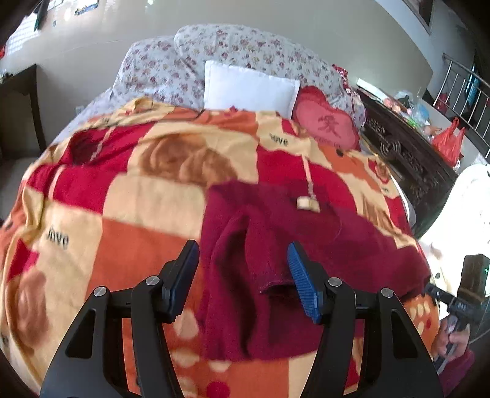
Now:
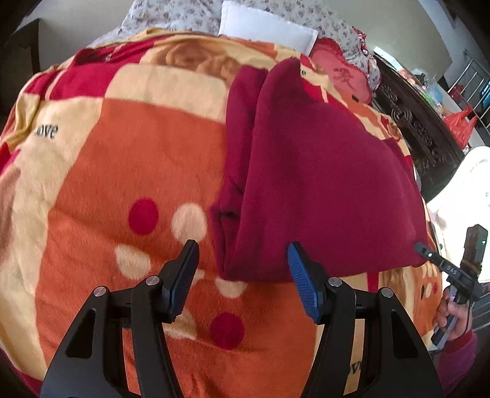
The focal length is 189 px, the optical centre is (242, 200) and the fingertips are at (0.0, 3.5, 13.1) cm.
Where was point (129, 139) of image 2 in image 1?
[131, 258]
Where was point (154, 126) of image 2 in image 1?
[149, 248]
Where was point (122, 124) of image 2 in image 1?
[122, 244]
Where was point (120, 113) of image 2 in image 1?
[119, 234]
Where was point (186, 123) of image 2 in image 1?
[174, 246]
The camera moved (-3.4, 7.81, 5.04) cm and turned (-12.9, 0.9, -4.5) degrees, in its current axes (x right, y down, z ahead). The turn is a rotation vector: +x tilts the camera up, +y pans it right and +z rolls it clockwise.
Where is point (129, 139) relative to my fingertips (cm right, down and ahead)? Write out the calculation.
Same point in image 1: (131, 258)
Lens distortion: too large to triangulate
Depth by eye ~ 15.8 cm
Right of the camera ~ -11.4 cm
Down from the camera ~ -6.1 cm
From the fingertips = (right, down, depth) - fingertips = (-11.4, -6.1, 15.8) - (0.0, 3.5, 13.1) = (-11.4, -9.6, 2.7) cm
Is that point where the fingertips would close? no
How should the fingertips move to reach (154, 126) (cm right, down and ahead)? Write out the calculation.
Same point in image 1: (149, 248)
Lens distortion: too large to triangulate
Depth by eye ~ 16.8 cm
Right of the camera ~ -9.0 cm
Down from the camera ~ -7.6 cm
From the fingertips = (right, down, depth) - fingertips = (-9.0, -7.6, 16.8) - (0.0, 3.5, 13.1) = (-9.0, -11.1, 3.7) cm
Is that point where the fingertips would close? no
